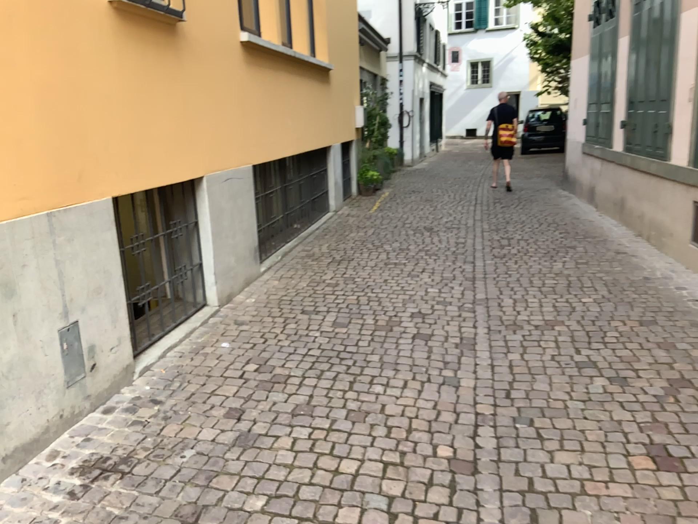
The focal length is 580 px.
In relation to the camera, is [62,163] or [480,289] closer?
[62,163]

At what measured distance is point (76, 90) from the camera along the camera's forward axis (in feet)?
9.21

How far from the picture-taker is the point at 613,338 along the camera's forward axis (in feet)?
12.2

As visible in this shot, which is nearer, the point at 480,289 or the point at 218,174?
the point at 218,174

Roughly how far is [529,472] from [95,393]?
212 cm

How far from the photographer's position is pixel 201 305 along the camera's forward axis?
14.6 ft

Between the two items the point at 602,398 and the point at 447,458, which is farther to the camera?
the point at 602,398

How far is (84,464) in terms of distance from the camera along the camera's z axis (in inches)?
99.5

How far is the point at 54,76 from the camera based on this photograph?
8.73ft

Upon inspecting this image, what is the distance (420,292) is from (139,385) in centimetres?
244

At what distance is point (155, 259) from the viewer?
12.3 ft

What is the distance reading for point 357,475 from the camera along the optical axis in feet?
8.02

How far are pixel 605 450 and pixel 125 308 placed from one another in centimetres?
253

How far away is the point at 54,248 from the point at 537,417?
2.42 m

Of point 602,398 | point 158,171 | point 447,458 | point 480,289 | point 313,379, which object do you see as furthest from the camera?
point 480,289

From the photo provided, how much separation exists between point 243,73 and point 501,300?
282 centimetres

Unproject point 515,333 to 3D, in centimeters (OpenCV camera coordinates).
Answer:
(116, 47, 392)

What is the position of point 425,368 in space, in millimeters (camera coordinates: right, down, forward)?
(485, 625, 3445)

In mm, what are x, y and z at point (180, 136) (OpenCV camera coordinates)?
(-1077, -830, 3861)

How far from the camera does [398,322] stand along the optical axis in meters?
4.19

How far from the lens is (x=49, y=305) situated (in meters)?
2.65

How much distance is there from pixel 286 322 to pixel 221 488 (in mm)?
1903

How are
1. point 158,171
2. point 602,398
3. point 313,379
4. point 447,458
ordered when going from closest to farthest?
1. point 447,458
2. point 602,398
3. point 313,379
4. point 158,171
